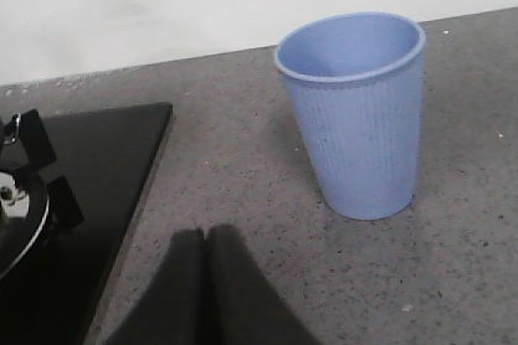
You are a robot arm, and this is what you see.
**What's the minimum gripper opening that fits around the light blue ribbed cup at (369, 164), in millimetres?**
66mm

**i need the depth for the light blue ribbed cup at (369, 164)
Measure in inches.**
13.0in

